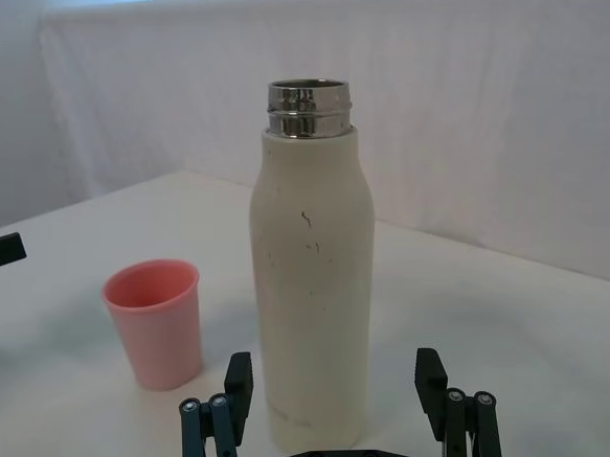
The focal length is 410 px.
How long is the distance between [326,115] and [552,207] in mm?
368

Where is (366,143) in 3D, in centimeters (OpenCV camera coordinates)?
(8.3, -11.3, 54.9)

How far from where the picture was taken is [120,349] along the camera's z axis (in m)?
0.363

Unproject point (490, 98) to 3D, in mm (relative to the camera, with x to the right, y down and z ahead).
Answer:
(199, -140, 435)

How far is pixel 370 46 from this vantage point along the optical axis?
49.2 cm

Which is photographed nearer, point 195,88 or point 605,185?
point 605,185

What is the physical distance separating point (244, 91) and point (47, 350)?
0.437m

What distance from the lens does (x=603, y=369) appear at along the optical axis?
1.048ft

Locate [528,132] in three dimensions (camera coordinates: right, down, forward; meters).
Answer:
(0.236, -0.102, 0.424)

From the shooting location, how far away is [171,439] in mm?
278

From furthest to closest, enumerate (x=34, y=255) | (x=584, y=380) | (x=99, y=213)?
(x=99, y=213) > (x=34, y=255) > (x=584, y=380)

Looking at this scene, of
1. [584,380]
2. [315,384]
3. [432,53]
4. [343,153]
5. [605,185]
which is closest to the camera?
[343,153]

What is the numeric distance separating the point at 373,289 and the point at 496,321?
12.4cm

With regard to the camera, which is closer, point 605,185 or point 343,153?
point 343,153

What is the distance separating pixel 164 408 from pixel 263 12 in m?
0.502

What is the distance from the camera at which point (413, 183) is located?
0.530 m

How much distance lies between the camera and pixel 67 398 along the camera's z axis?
315mm

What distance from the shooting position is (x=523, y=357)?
0.337 m

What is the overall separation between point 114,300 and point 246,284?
16.7 cm

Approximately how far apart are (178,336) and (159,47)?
57.9 cm

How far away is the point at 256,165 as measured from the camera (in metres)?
0.685

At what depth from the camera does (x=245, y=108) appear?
64.7 centimetres

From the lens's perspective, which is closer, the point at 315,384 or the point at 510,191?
the point at 315,384
